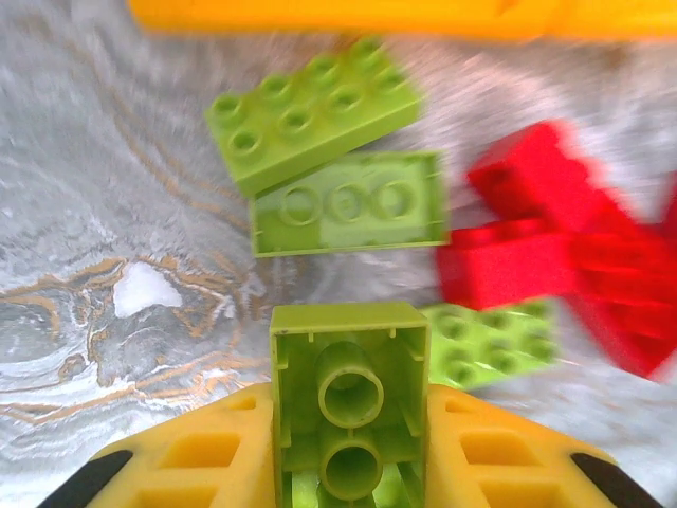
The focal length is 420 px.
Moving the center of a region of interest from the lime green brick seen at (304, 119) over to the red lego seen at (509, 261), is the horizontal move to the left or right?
right
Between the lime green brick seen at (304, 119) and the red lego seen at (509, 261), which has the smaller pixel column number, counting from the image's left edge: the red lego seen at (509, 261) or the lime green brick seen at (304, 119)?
the lime green brick
